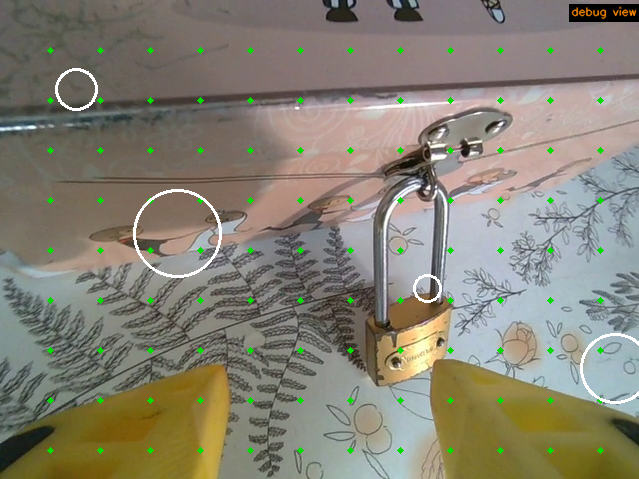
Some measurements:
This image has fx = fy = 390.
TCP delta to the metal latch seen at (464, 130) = 3.0 centimeters to the right / 5.6 centimeters up / 1.9 centimeters forward.
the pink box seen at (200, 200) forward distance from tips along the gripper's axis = 1.7 centimeters.
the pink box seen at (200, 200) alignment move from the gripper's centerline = 3.1 centimeters to the left / 4.0 centimeters up.
